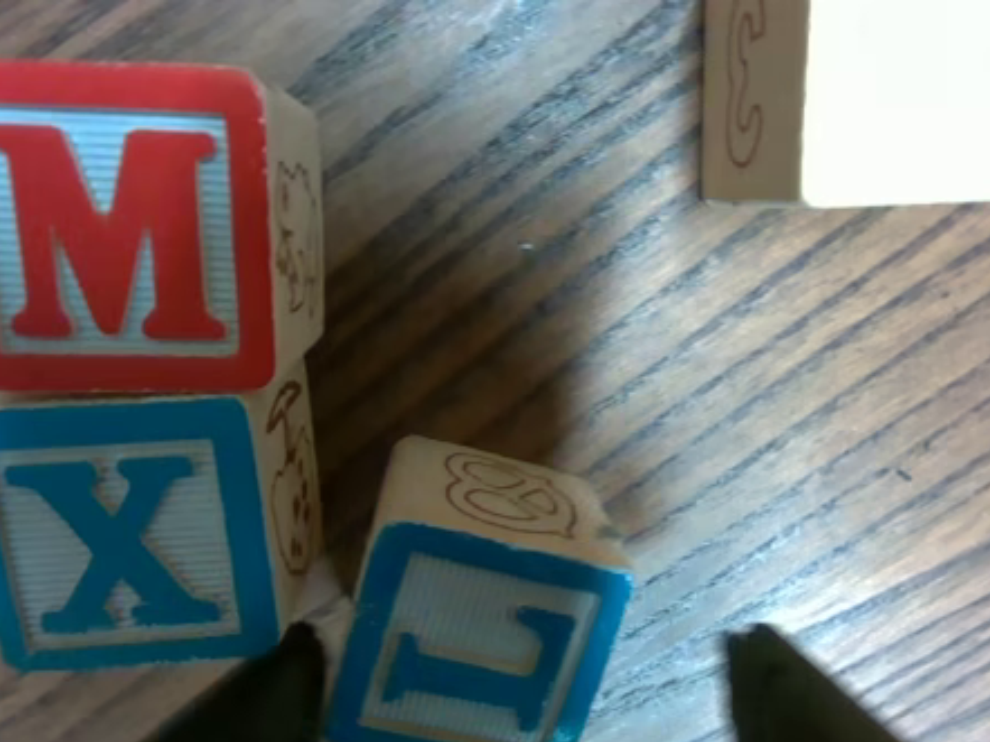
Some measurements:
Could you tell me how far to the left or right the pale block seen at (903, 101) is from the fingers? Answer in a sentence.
Taken left-right from the claw, the pale block seen at (903, 101) is located 3.9 cm right.
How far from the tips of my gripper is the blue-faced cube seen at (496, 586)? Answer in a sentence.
Distance from the claw tips to the blue-faced cube seen at (496, 586) is estimated at 2.3 cm.
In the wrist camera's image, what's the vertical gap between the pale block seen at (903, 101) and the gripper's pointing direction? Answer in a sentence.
The vertical component of the pale block seen at (903, 101)'s offset from the gripper axis, in the wrist image, is 6.8 cm up.
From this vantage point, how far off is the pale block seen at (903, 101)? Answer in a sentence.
The range from the camera to the pale block seen at (903, 101) is 7.1 cm.
